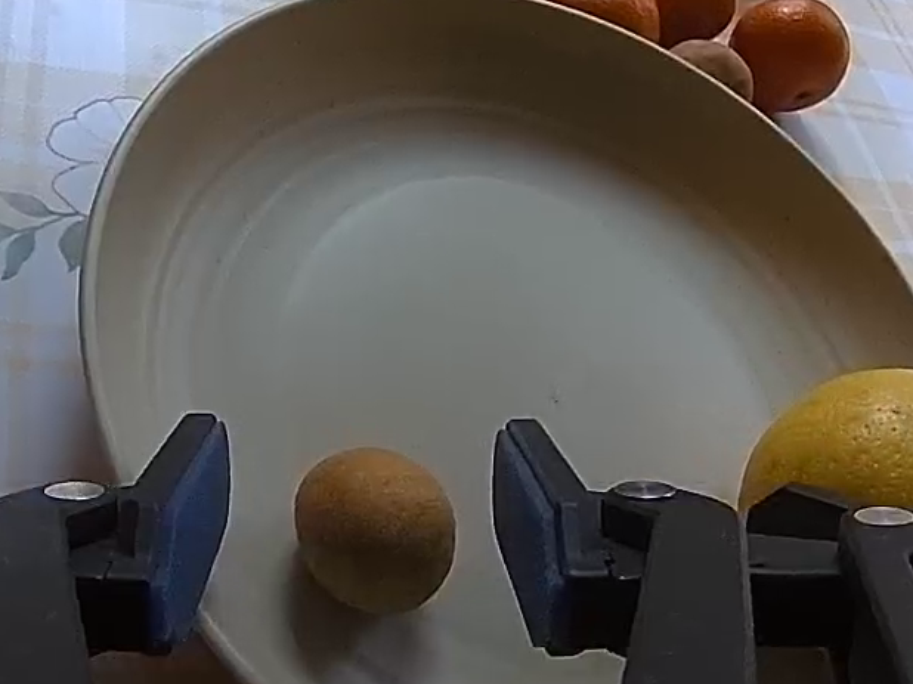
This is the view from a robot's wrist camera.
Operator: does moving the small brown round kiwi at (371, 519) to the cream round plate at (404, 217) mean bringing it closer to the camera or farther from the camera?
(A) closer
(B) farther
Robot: B
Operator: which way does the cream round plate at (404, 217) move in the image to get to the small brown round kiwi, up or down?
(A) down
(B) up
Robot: A
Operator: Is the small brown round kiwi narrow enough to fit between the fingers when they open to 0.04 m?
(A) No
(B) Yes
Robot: B
